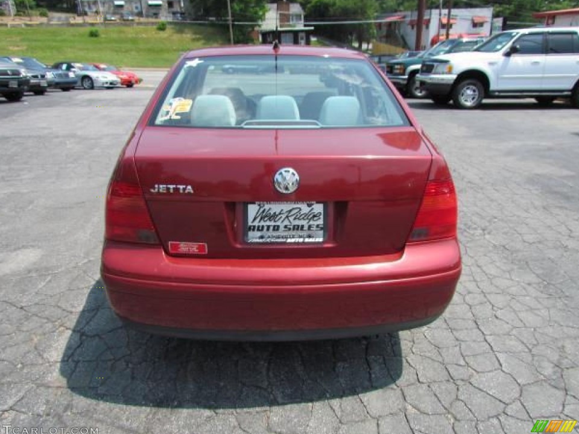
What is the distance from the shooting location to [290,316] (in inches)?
79.9

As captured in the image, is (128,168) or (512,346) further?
(512,346)

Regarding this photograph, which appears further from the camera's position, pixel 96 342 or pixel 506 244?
pixel 506 244

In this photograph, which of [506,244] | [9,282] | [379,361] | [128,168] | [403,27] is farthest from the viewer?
[403,27]

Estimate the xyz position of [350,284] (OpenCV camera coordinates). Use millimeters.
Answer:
(270, 296, 1991)

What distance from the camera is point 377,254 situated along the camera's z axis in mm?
2088

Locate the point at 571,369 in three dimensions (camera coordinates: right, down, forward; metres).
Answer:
(1.53, 0.83, 2.46)

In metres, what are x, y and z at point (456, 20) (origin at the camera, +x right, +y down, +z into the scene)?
(24.35, -28.66, 65.96)

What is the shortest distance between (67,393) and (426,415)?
5.81ft

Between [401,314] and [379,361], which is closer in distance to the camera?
[401,314]

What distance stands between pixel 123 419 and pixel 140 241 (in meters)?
0.84

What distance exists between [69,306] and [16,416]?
97cm

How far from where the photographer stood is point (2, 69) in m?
13.5

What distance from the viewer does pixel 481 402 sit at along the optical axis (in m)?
2.23

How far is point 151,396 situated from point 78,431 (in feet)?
1.15

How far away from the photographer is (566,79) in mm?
11907

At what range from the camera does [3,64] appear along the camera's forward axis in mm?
13766

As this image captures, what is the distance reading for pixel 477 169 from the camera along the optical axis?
6416 mm

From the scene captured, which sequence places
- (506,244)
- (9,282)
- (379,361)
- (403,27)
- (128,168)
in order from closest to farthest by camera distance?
(128,168) → (379,361) → (9,282) → (506,244) → (403,27)

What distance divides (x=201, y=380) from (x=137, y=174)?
1136mm

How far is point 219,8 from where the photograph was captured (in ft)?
245

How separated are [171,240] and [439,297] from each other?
50.1 inches

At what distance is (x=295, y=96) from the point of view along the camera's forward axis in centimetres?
295
